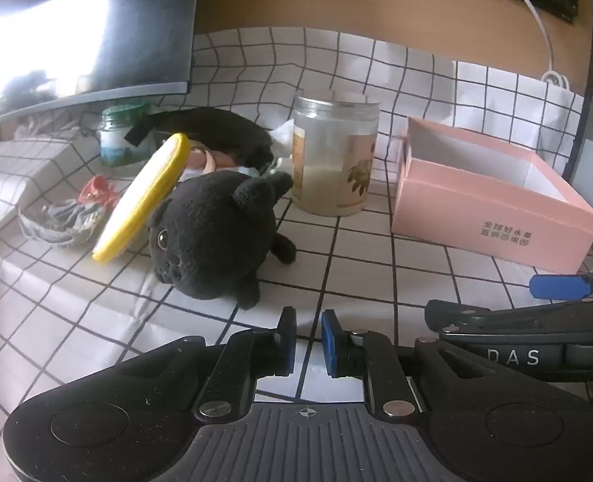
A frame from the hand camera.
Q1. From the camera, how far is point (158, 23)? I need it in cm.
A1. around 29.4 cm

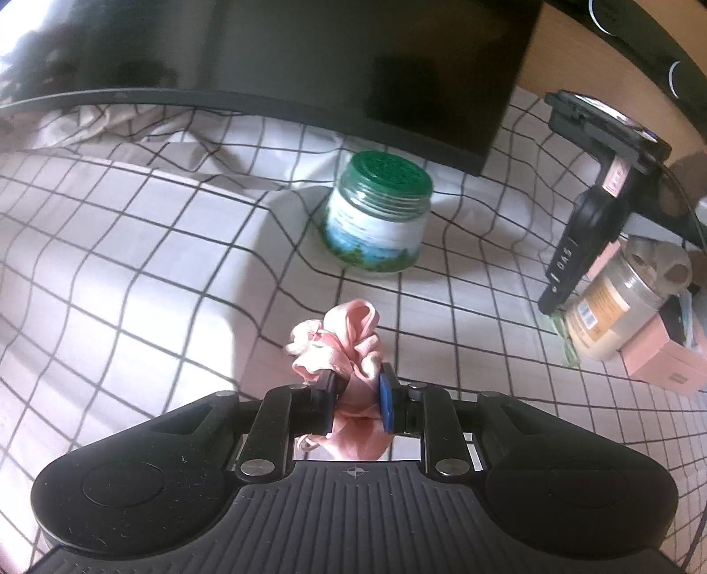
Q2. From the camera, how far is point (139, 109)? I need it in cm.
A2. around 27.8 cm

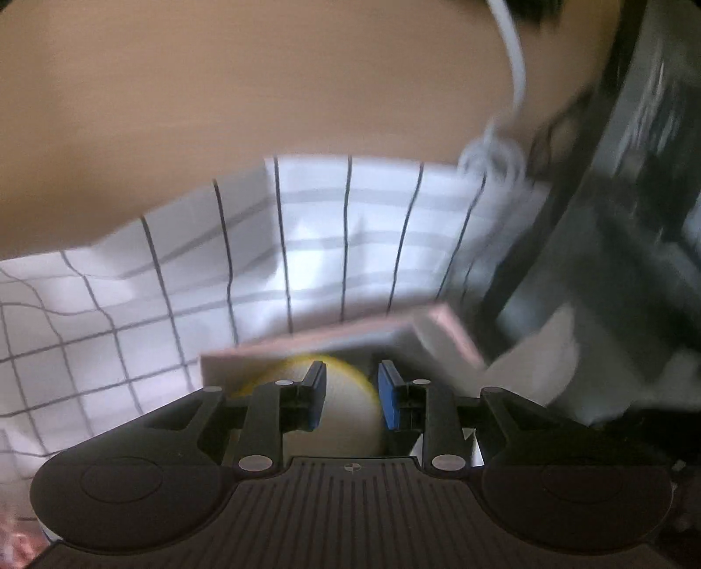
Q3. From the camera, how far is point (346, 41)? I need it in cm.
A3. around 15.2 cm

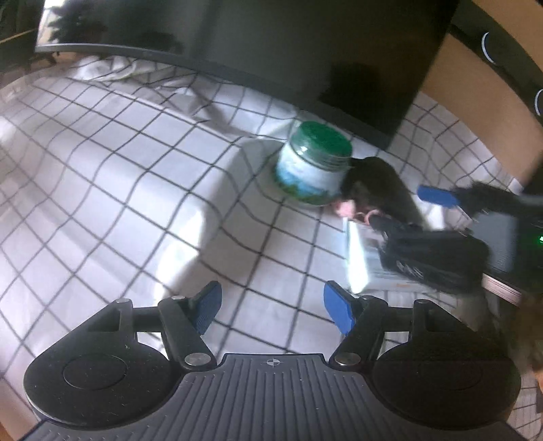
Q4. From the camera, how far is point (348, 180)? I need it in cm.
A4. around 27.3 cm

